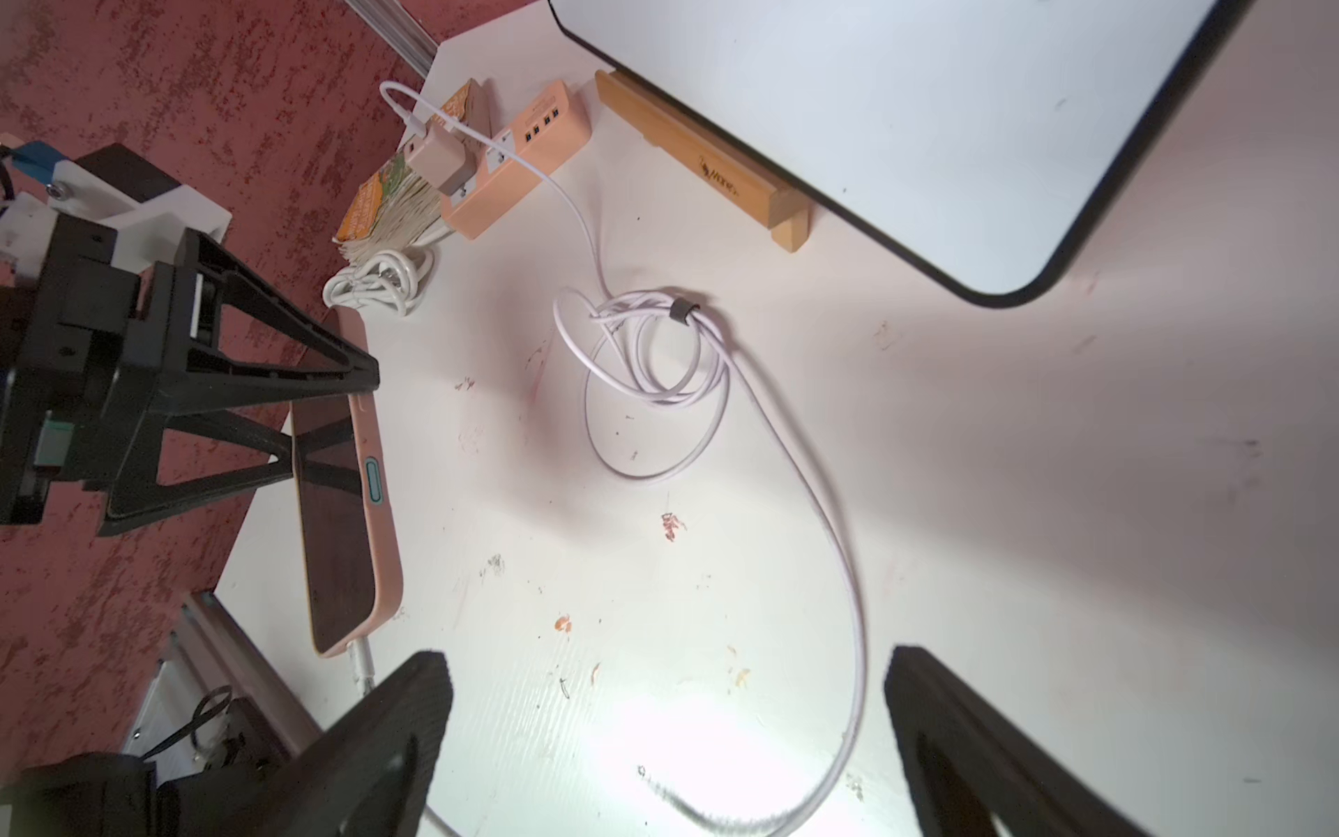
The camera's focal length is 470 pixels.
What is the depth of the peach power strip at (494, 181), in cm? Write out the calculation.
Physical span: about 16.3 cm
Edge pixels: (448, 225), (580, 102)
Apparent span = sqrt((580 - 448)^2 + (225 - 102)^2) = 180 px
Distance from the camera = focal length * physical span / apparent span = 470 * 16.3 / 180 = 42.6 cm
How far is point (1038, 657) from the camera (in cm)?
18.4
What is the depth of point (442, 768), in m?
0.309
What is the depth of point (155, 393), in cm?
15.4
